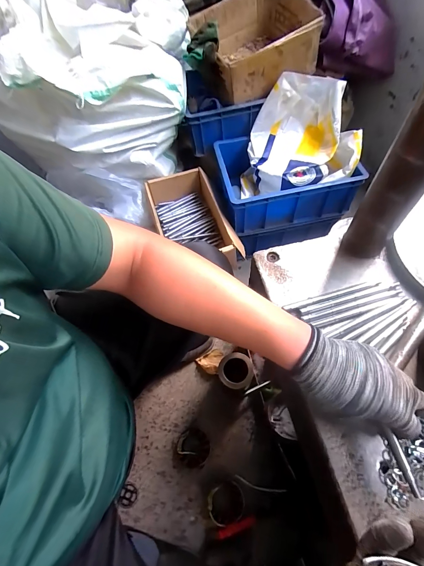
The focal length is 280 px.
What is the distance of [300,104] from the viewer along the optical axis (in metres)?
0.840

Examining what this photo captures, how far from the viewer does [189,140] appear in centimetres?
104.0

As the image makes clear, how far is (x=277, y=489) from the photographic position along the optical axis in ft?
2.217

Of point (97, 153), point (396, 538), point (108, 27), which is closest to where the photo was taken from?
point (396, 538)

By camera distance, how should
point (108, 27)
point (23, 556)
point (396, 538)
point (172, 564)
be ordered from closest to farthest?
1. point (396, 538)
2. point (23, 556)
3. point (172, 564)
4. point (108, 27)

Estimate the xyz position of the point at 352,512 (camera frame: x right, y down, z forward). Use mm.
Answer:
(157, 255, 314)

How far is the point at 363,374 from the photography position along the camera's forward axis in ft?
0.991

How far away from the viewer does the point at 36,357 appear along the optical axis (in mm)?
261

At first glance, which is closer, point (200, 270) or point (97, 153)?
point (200, 270)

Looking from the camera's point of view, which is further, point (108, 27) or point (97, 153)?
point (97, 153)

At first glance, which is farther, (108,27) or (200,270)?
(108,27)

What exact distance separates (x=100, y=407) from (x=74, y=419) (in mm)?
44

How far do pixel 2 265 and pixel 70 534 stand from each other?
11.02 inches

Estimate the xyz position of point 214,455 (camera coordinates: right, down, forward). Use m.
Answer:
(0.006, 0.443, 0.726)

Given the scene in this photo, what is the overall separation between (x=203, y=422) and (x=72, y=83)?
0.921m

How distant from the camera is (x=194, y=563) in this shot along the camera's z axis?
0.592 m

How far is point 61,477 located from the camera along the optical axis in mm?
287

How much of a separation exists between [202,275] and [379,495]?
0.323 metres

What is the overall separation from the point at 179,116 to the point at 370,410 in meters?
0.878

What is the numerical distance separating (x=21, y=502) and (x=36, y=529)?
3.2 cm

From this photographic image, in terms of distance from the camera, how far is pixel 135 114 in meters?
0.799

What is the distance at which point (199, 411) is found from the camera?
77.8 centimetres

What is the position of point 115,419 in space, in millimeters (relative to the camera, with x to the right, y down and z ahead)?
(-125, 177, 367)
